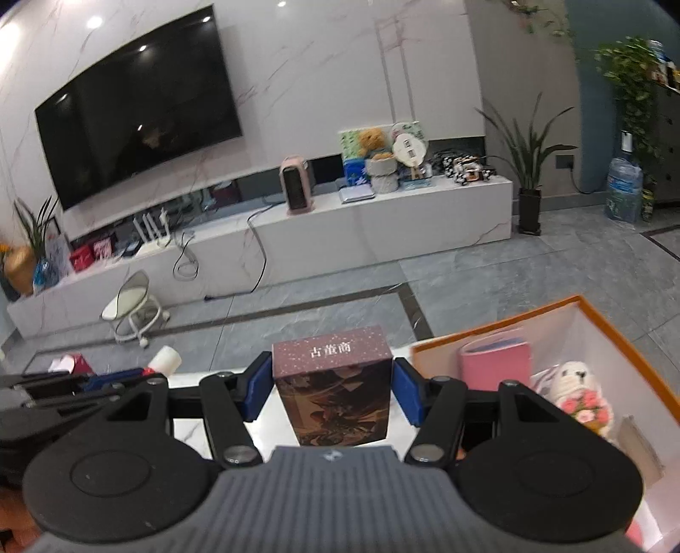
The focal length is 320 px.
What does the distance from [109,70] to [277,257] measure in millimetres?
1333

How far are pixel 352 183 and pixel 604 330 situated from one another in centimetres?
140.3

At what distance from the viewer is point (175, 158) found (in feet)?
4.251

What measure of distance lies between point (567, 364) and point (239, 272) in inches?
54.22

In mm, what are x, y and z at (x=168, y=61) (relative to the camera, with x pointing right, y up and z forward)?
(-759, 1025, 1038)

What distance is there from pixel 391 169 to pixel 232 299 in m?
0.955

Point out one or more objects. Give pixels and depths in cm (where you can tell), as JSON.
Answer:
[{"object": "container", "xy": [618, 363]}, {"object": "wall-mounted television", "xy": [136, 128], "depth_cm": 118.7}, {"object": "long marble media bench", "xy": [383, 221], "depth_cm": 137.2}, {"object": "box", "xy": [334, 385]}, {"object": "pink booklet", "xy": [497, 366], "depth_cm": 27.0}]

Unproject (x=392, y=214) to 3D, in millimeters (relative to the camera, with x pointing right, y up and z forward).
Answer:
(252, 315, 1356)

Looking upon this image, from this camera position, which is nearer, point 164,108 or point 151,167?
point 164,108

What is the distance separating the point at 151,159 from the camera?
128.2cm

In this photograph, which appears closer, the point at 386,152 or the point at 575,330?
the point at 575,330

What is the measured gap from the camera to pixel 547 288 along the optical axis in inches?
42.17

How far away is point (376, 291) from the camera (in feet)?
4.260

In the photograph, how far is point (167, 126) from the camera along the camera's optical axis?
3.966 ft

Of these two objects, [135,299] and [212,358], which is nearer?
[212,358]

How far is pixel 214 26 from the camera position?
981 millimetres

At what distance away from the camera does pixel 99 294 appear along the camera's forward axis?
1453mm

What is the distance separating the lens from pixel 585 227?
140.6 cm
